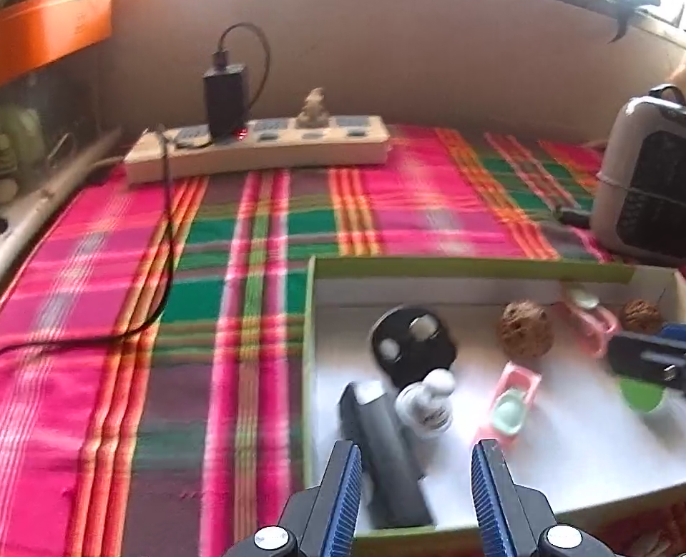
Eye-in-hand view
Estimate the distance between the camera and the point at (x=429, y=463). I need it in centimetres.
Answer: 17 centimetres.
Compare the point at (x=59, y=443) with the point at (x=660, y=249): which one is closer to the camera?
Answer: The point at (x=59, y=443).
Of the point at (x=492, y=318) and the point at (x=151, y=435), which is a longer way from the camera?
Answer: The point at (x=492, y=318).
